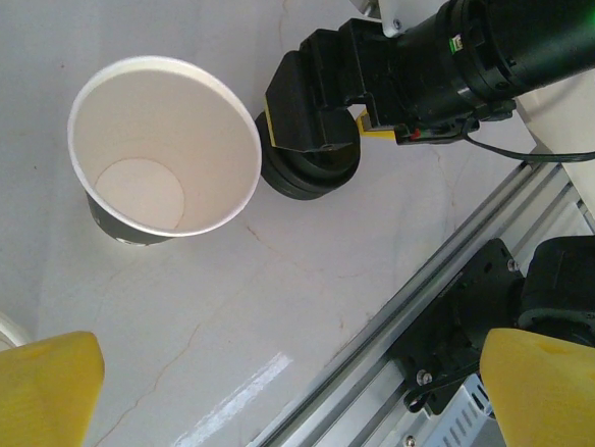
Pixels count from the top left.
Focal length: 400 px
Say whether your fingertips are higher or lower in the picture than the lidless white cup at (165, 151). lower
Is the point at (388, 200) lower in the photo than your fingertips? no
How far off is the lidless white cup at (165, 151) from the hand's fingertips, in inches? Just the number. 8.0
